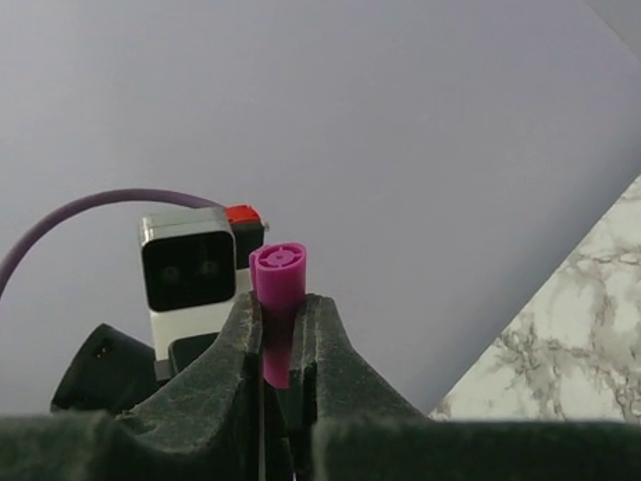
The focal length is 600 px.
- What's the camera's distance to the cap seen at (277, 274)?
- 5.2 inches
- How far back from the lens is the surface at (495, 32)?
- 29.9 inches
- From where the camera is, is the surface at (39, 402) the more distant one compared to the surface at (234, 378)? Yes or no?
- Yes
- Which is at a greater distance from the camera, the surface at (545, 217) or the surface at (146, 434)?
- The surface at (545, 217)
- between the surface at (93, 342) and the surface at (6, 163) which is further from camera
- The surface at (6, 163)
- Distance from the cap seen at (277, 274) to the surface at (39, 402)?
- 29.8 inches
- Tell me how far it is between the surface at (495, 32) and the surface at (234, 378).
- 30.1 inches
